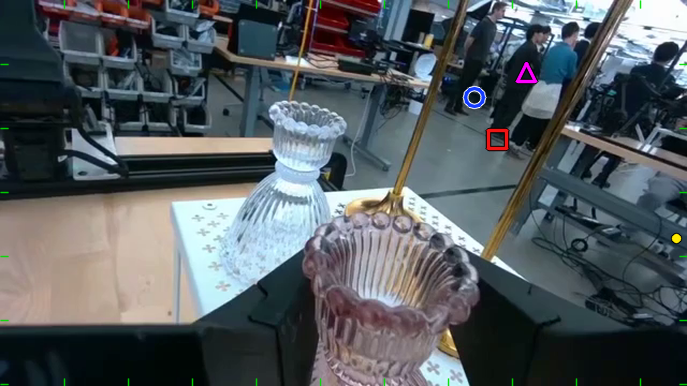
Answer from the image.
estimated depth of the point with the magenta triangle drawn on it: 4.27 meters
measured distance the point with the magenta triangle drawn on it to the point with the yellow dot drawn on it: 2.97 meters
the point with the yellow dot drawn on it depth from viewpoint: 1.92 meters
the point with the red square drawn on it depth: 4.80 meters
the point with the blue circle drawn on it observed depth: 5.35 meters
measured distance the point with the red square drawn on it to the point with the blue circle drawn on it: 0.94 meters
